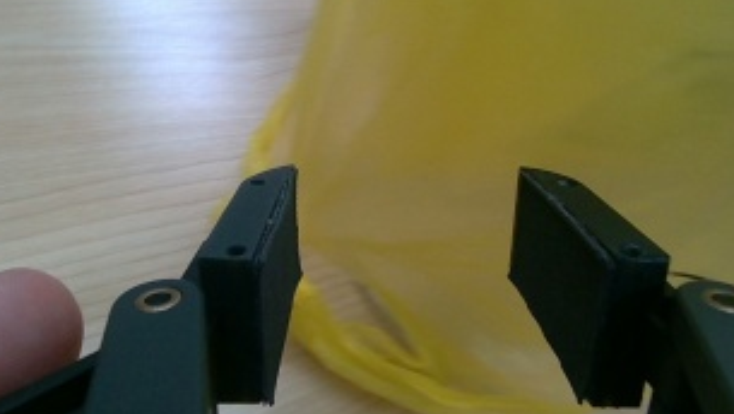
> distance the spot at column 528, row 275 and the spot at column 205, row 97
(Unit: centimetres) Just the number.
17.8
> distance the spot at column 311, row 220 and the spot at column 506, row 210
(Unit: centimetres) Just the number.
6.8
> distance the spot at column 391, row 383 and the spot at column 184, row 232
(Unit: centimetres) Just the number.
8.6
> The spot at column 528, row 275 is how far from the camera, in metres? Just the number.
0.099
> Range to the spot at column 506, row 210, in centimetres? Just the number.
16.1
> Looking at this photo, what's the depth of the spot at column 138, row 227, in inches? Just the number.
7.0
